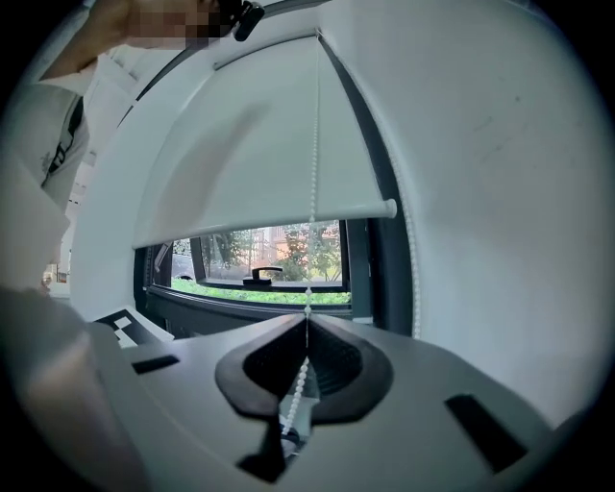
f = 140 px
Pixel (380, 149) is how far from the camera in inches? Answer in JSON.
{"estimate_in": 8.1}
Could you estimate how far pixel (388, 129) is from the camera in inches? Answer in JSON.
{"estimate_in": 6.9}
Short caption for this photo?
Gripper at a beaded cord indoors
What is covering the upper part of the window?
A white roller blind
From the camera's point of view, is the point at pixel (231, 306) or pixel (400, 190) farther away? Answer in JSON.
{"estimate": "point at pixel (231, 306)"}
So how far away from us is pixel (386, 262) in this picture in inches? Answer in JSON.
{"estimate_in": 7.2}
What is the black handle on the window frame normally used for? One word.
Opening
